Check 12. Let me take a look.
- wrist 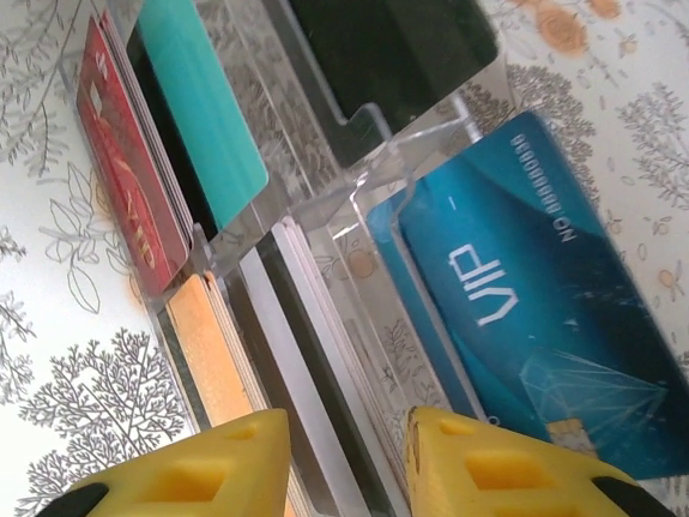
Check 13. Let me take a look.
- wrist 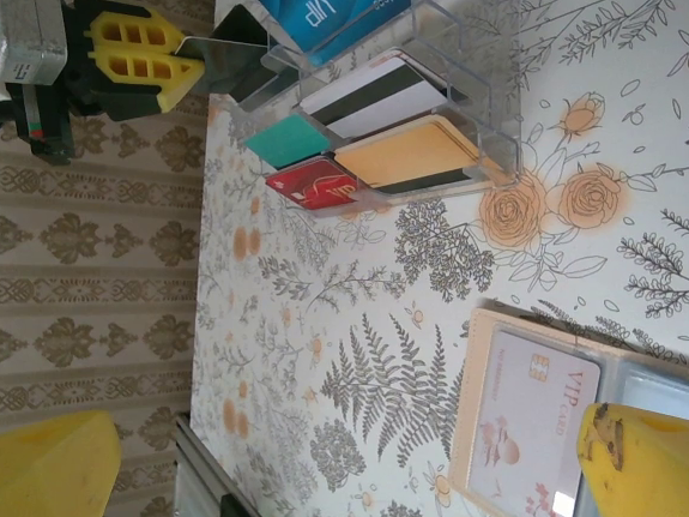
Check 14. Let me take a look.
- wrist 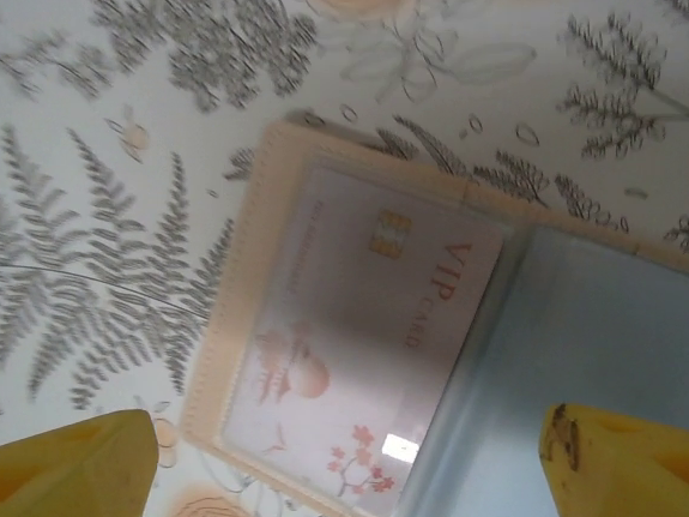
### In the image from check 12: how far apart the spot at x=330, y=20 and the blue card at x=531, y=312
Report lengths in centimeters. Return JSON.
{"value_cm": 9.3}

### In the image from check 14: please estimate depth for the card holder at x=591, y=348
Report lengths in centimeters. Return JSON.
{"value_cm": 11.1}

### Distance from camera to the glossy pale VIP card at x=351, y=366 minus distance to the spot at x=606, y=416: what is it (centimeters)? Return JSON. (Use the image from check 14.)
{"value_cm": 4.5}

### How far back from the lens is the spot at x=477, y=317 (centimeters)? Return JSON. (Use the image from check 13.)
{"value_cm": 25.3}

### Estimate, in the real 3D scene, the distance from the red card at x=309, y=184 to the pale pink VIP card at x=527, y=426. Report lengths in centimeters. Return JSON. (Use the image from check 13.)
{"value_cm": 20.1}

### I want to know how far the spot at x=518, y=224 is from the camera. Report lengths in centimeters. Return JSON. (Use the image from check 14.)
{"value_cm": 11.7}

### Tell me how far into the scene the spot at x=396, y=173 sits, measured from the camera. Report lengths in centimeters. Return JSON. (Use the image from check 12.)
{"value_cm": 12.7}

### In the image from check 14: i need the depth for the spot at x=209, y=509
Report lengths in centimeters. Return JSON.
{"value_cm": 15.7}

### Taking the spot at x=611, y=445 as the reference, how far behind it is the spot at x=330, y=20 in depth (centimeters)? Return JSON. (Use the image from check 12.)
{"value_cm": 2.0}

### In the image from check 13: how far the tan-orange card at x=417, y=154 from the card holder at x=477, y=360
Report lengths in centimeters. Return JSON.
{"value_cm": 11.4}

